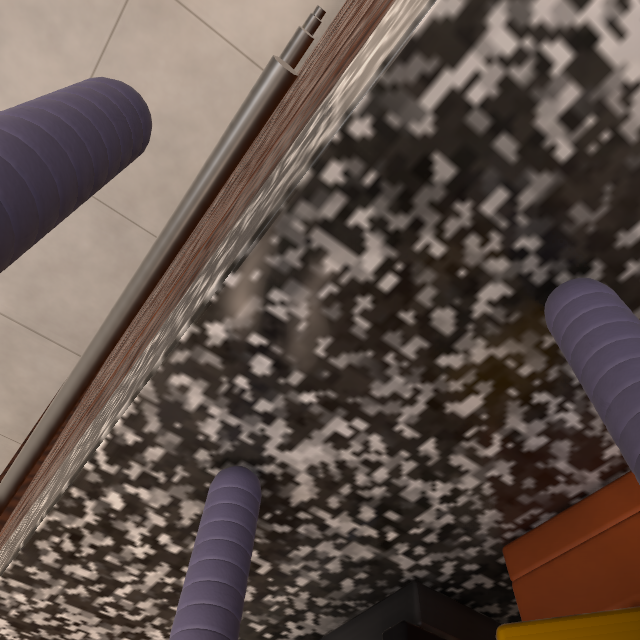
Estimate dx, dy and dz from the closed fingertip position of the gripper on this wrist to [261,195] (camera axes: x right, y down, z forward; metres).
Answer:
(-0.017, -0.039, 0.024)

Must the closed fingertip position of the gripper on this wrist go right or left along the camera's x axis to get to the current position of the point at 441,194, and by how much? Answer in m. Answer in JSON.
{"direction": "right", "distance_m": 0.030}

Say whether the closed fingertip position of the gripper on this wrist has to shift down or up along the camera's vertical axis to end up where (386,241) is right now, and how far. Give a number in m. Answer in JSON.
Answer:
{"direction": "up", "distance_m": 0.019}

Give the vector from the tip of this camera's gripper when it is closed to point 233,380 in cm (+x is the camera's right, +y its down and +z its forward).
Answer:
(-2.4, 1.8, 1.2)

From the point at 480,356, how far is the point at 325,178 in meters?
0.066

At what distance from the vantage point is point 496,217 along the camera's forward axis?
123mm

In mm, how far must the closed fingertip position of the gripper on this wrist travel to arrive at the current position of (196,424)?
54

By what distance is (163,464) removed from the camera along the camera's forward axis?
175 millimetres

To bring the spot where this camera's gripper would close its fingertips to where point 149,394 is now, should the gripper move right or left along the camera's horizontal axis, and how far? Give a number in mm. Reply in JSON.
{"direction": "left", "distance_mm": 50}

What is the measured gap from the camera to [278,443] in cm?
16.7

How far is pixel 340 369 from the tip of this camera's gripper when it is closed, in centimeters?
1.9

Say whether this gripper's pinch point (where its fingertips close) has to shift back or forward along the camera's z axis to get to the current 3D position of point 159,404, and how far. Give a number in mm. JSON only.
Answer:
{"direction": "forward", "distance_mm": 19}

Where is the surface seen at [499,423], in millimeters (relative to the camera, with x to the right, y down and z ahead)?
(55, 32, 159)

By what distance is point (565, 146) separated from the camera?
11.4cm

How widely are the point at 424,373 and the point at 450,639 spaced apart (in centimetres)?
11.7

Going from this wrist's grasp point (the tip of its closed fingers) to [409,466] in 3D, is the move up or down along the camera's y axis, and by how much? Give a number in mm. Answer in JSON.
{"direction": "down", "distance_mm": 48}

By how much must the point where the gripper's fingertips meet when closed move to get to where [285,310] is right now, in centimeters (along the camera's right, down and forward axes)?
(-0.7, -0.2, -0.2)

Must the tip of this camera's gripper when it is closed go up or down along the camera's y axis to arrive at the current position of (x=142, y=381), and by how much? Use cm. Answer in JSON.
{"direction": "down", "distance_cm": 1.9}

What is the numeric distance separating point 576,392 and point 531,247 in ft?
0.168

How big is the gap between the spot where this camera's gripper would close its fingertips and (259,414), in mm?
39
